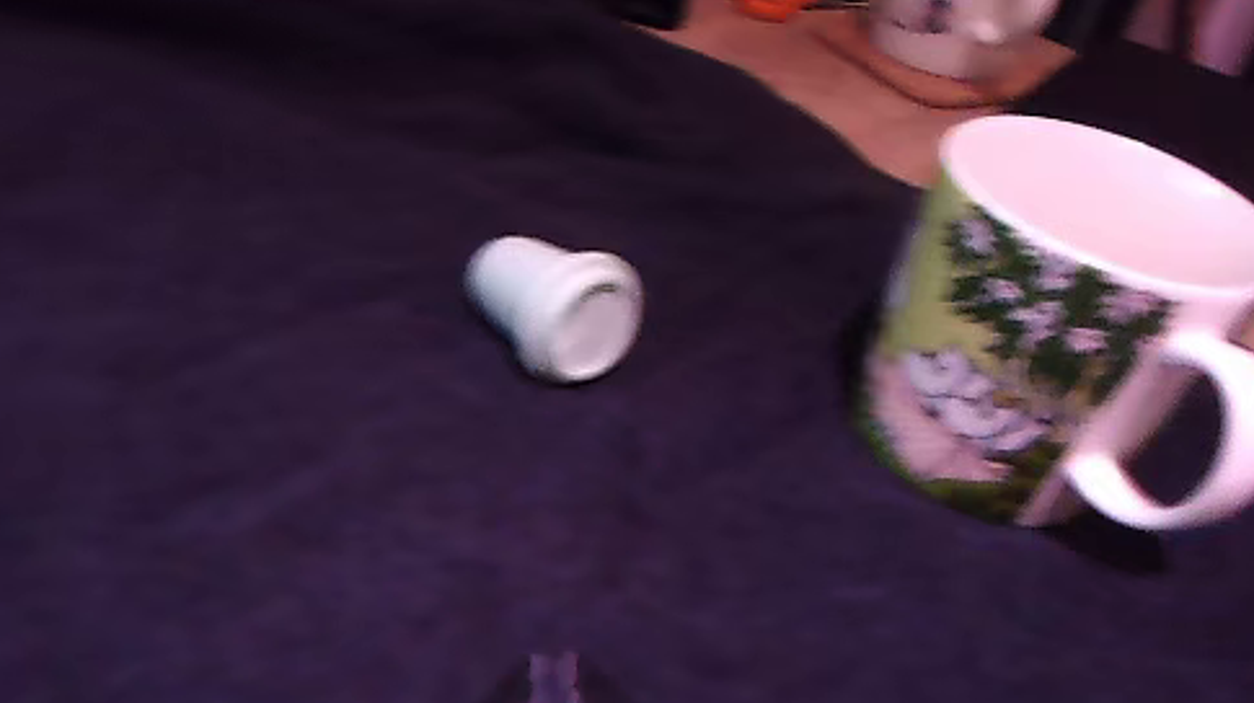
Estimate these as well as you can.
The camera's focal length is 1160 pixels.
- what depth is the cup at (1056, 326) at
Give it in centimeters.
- Close to 26.7 centimeters.
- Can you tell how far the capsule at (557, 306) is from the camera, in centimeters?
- Looks like 30.0 centimeters.
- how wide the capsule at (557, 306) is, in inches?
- I'd say 1.9 inches.
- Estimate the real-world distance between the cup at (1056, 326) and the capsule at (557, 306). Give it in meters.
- Looks like 0.117 meters.
